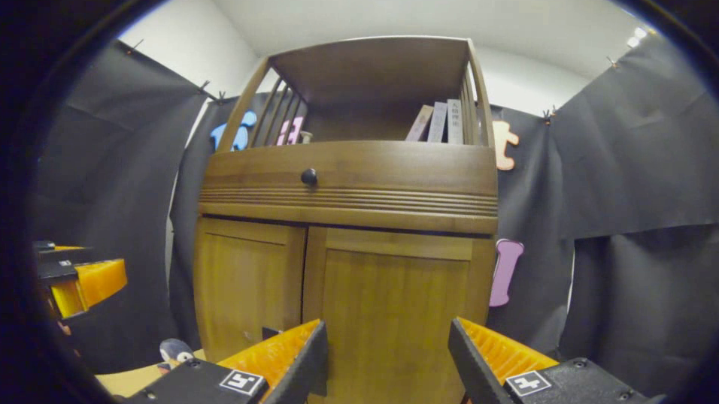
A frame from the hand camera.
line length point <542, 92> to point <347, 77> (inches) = 52.4
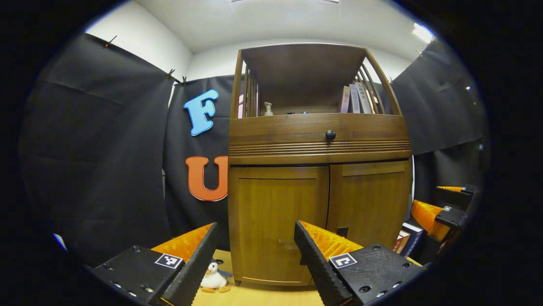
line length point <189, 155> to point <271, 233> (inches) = 29.1
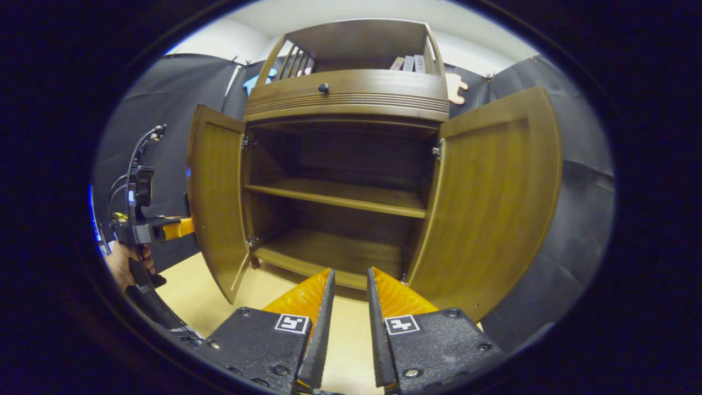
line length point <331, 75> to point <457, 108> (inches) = 34.2
